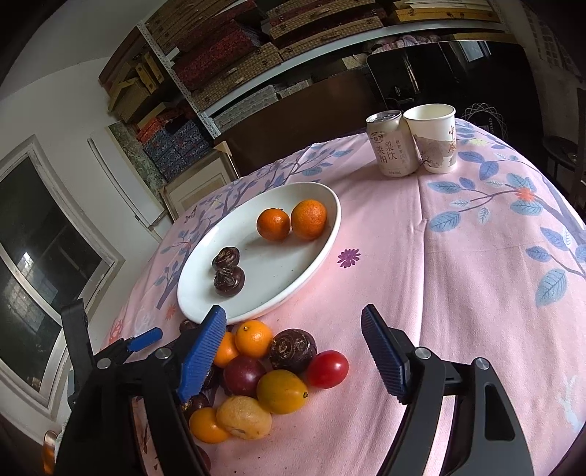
<question>Am I right that the white plate located at (x=205, y=293) is closer to the camera than the paper cup located at (x=436, y=137), or not?</question>
<answer>No</answer>
<question>Guess how far the drink can located at (x=392, y=144) is from the lens. I need it in centimeters. Answer in a sentence.</question>
<answer>I'd estimate 25.9 cm.</answer>
<question>From the camera, how far is pixel (x=167, y=208) in centimeters? Tell me briefly.</question>
<answer>About 149.7 cm.</answer>
